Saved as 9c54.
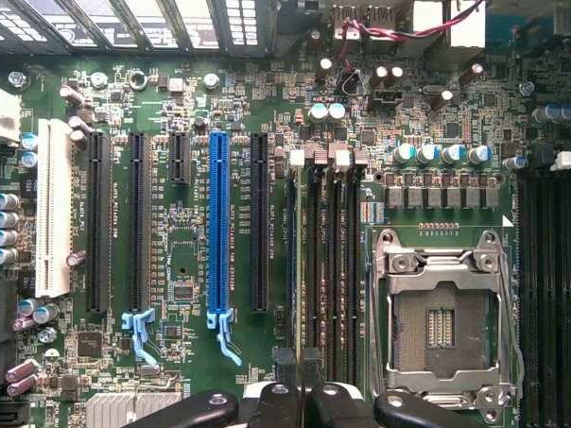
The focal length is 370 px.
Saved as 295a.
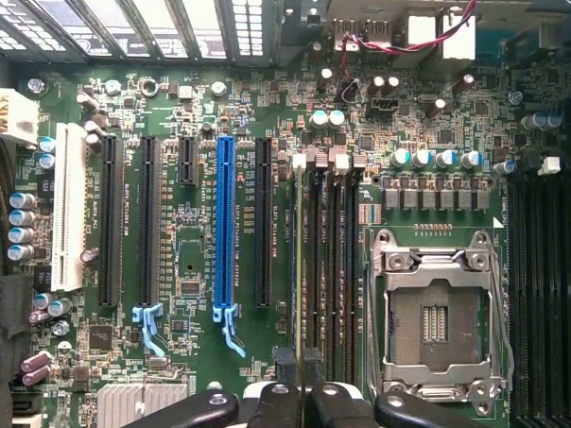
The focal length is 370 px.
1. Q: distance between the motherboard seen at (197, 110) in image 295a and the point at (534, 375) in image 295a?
About 0.241 m.
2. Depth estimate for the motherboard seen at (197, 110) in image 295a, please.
About 0.209 m.
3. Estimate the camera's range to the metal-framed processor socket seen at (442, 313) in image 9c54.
About 0.198 m.
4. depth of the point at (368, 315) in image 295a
About 0.206 m.
